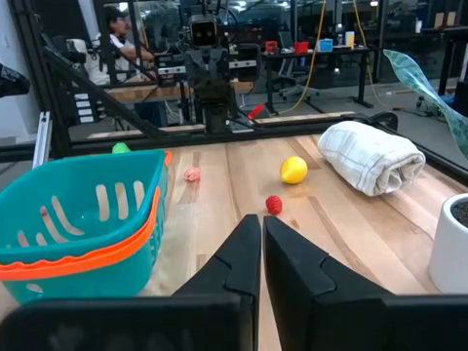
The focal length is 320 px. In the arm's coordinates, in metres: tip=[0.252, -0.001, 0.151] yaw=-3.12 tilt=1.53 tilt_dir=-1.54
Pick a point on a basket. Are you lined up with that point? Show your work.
Basket: pixel (74, 208)
Going straight down, the gripper lands: below the image
Error right in the image ≈ -0.247 m
Error up in the image ≈ 0.287 m
Image right, in the arm's axes = (cos(yaw), sin(yaw)) = (cos(-3.12), sin(-3.12)) = (-1.000, -0.022)
Image up, in the arm's axes = (-sin(yaw), cos(yaw)) = (0.022, -1.000)
Move = error right * image right + error up * image up = -0.247 * (-1.000, -0.022) + 0.287 * (0.022, -1.000) = (0.253, -0.282) m
Target = tip + move = (0.252, -0.001) + (0.253, -0.282) = (0.505, -0.283) m
Length of the move = sqrt(0.253^2 + (-0.282)^2) = 0.379 m
Lined up (within 0.02 m)? 0.379 >= 0.02, so no
